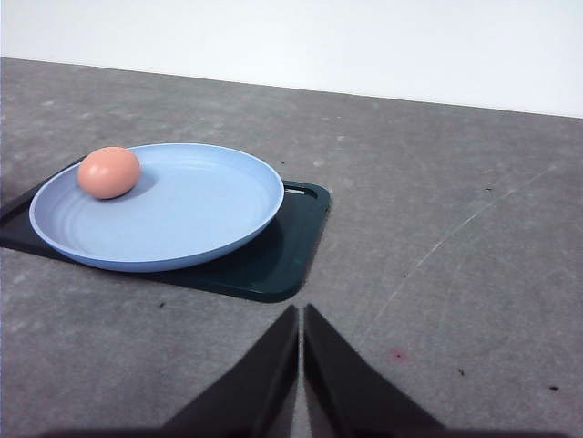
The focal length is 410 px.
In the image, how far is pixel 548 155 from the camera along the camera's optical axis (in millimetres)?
531

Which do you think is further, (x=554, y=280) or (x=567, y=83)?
(x=567, y=83)

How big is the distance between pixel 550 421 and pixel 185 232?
0.905 ft

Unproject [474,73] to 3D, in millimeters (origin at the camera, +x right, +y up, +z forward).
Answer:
(278, 230, 660)

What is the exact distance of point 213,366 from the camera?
0.803 feet

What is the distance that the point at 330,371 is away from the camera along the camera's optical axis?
8.3 cm

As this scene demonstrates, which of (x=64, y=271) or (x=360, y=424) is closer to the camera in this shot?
(x=360, y=424)

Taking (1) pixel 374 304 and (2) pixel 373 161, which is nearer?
(1) pixel 374 304

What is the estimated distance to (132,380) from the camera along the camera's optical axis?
0.234m

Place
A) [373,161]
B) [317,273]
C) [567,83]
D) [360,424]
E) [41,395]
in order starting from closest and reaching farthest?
[360,424] < [41,395] < [317,273] < [373,161] < [567,83]

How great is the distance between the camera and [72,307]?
0.277 meters

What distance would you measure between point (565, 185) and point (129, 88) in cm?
63.6

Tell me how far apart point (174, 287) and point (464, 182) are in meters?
0.326

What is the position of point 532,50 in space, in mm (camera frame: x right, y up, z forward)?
(353, 253, 626)

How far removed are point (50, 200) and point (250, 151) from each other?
8.85 inches

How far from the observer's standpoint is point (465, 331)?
276 mm

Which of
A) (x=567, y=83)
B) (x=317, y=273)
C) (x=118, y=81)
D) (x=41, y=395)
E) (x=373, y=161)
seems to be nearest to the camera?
(x=41, y=395)

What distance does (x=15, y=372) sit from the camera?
0.233 metres

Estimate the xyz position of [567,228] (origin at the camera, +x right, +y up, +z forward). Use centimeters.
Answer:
(25.1, -1.0, 38.8)

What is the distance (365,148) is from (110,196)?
1.001 feet

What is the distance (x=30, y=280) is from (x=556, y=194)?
493 mm

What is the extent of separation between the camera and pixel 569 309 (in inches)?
11.72

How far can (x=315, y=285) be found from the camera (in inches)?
12.08
